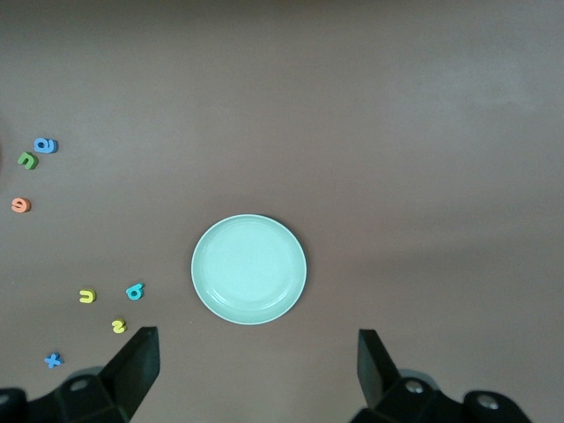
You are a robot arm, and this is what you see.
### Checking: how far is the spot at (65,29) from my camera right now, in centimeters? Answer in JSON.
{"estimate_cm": 55.1}

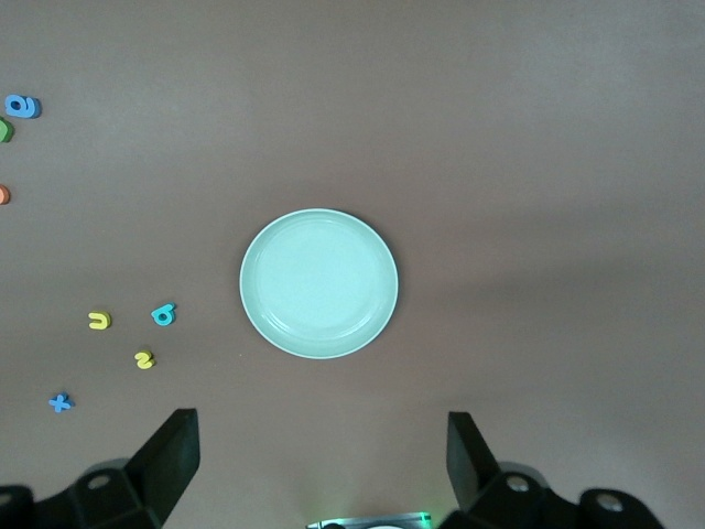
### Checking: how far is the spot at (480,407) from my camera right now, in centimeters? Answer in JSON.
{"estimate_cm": 61.2}

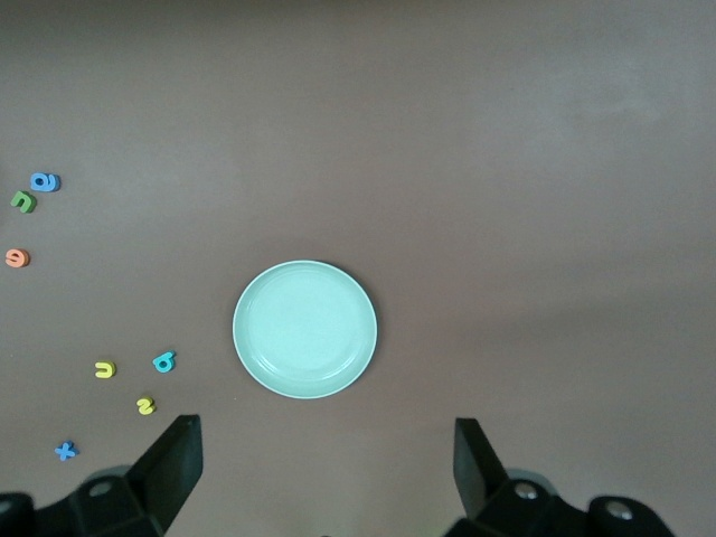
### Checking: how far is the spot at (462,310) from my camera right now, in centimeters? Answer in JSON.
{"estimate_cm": 61.8}

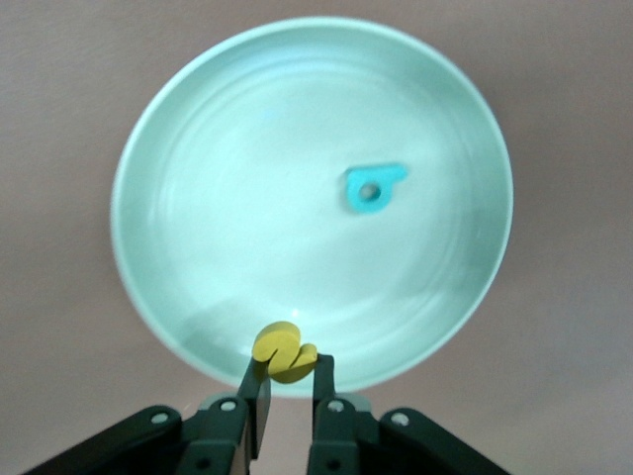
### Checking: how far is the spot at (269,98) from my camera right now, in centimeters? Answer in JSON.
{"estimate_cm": 18.1}

